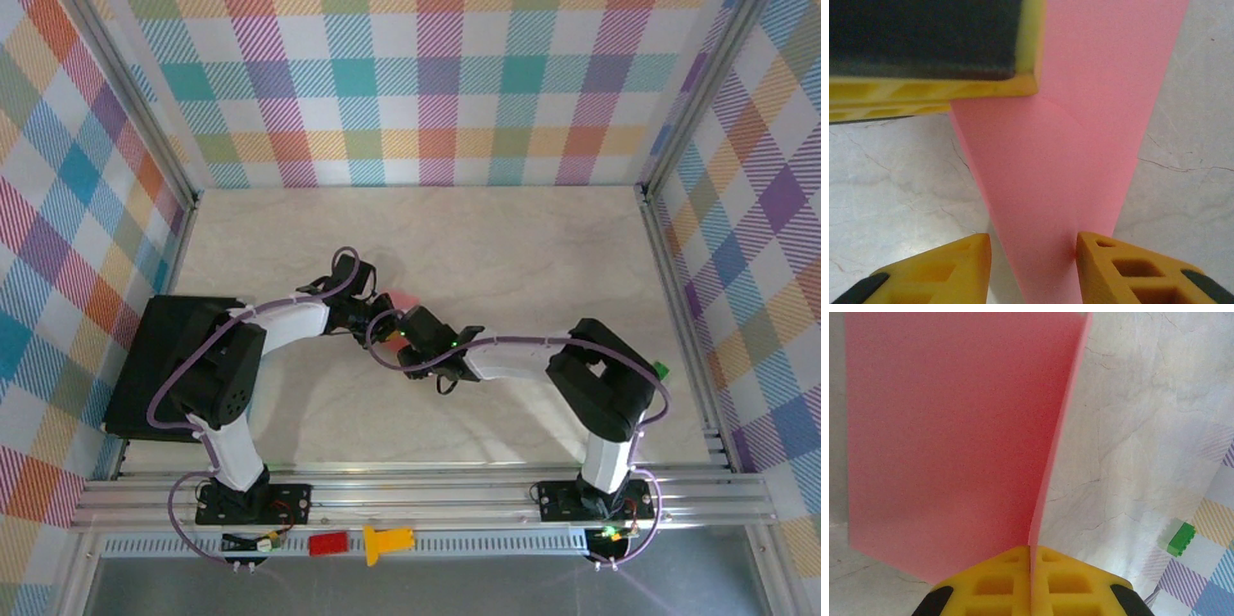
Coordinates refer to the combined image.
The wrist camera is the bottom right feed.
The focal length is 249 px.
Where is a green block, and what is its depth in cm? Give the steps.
Position in the image: (1180, 538)
Endpoints: (1171, 554), (1191, 525)
Apparent span = sqrt((1191 - 1171)^2 + (554 - 525)^2) = 35 px
Real span: about 7.0 cm
Distance from the camera = focal length * real span / apparent span = 249 * 7.0 / 35 = 49.8 cm
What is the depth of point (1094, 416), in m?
0.152
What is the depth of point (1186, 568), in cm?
61.0
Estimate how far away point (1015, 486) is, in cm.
12.7
